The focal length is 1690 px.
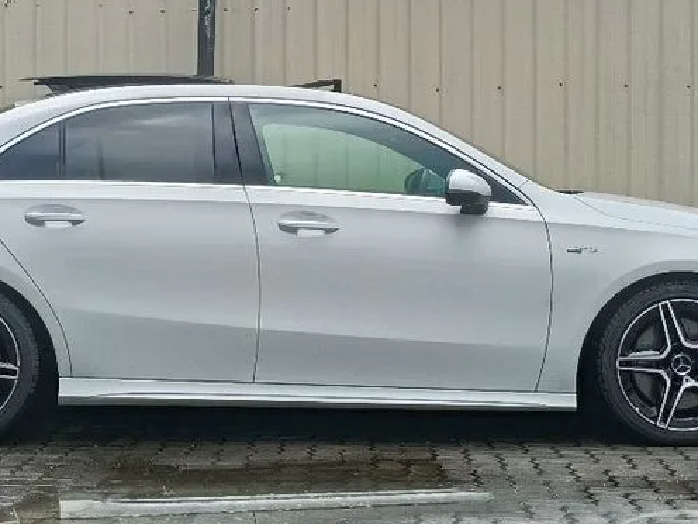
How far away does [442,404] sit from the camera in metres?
7.02

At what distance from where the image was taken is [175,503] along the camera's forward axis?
5.90 m

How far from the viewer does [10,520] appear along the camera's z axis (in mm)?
5587

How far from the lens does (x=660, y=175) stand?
385 inches

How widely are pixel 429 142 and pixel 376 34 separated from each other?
2.76 metres

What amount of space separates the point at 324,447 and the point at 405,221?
1009mm

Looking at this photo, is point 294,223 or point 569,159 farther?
point 569,159

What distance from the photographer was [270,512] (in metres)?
5.76

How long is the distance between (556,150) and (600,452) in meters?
3.13

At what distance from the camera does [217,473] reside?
6480 millimetres

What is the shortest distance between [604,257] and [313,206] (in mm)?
1221

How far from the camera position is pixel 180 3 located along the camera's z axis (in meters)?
9.82

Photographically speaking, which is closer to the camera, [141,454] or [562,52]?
[141,454]

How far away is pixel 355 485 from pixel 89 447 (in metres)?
1.41

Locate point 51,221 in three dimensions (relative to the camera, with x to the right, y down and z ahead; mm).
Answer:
(-1221, -164, 6908)

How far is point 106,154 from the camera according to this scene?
7.10 meters

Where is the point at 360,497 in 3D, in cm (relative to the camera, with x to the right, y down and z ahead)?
(4, 83, 600)

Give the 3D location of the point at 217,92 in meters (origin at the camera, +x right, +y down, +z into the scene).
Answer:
(-0.56, -0.73, 7.25)

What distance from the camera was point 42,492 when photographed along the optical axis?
6.08 m

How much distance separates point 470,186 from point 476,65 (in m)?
2.98

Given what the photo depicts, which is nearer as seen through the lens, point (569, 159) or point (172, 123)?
point (172, 123)
